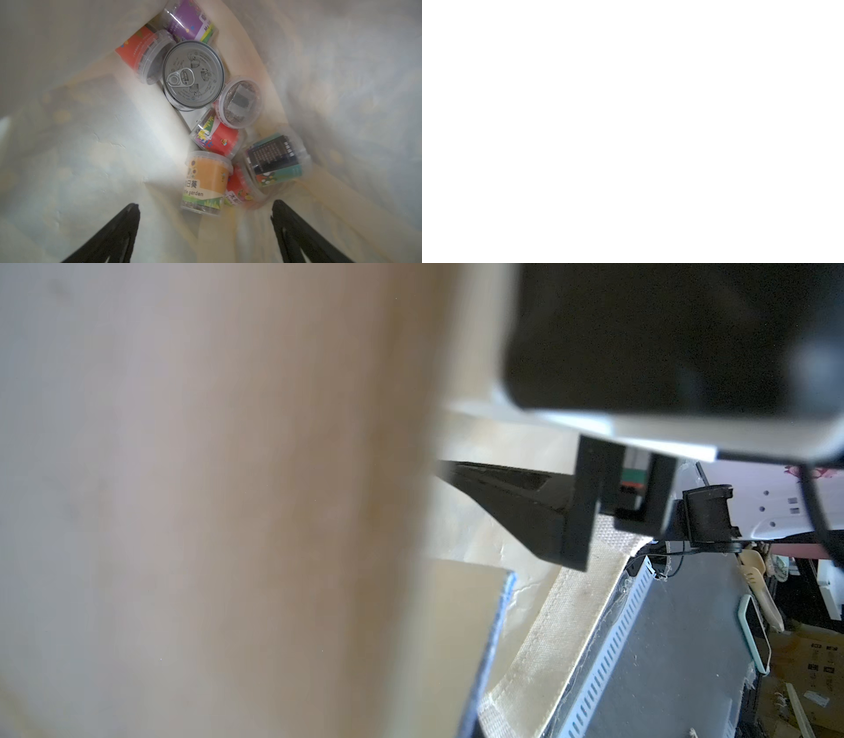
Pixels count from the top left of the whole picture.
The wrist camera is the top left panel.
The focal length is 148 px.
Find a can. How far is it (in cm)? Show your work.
Location: (194, 75)
Edges: (162, 78), (223, 71)
Span in the image = sqrt((223 - 162)**2 + (78 - 71)**2) = 61 px
Real span ~ 7.6 cm
Depth = focal length * real span / span in the image = 148 * 7.6 / 61 = 18.4 cm
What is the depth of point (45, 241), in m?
0.122
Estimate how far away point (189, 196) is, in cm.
18.7
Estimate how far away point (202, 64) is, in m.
0.183
